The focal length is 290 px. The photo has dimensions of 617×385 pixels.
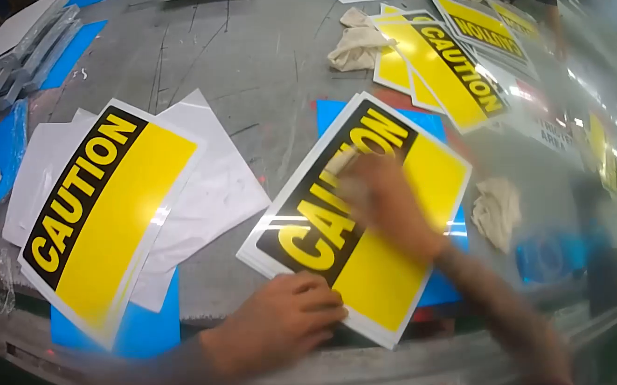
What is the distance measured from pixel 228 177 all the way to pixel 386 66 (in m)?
0.387

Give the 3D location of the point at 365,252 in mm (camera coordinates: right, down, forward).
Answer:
(79, 83, 386)

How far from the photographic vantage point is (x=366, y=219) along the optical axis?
0.391 meters

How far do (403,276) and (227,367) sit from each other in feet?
0.866

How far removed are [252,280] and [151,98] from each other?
1.218ft

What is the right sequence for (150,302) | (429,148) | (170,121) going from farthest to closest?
(429,148) → (170,121) → (150,302)

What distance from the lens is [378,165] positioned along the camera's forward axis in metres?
0.383

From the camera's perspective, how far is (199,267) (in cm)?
35.9

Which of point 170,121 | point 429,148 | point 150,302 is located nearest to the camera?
point 150,302

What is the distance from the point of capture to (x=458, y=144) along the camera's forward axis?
1.624 feet

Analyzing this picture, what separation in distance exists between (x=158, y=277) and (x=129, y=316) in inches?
2.95

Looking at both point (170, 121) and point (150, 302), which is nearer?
point (150, 302)

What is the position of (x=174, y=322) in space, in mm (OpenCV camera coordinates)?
(-180, 166, 319)

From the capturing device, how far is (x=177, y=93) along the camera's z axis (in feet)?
1.506

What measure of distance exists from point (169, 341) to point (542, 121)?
982 mm

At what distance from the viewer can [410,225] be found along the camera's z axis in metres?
0.349

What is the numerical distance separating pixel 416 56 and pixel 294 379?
0.669m

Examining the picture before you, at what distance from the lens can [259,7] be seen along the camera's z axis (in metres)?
0.577

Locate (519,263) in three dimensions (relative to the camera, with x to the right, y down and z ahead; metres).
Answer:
(0.404, 0.126, 0.426)

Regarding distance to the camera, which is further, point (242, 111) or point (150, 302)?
point (242, 111)

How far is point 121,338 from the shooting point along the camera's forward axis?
29.1cm

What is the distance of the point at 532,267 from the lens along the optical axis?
41.8 centimetres
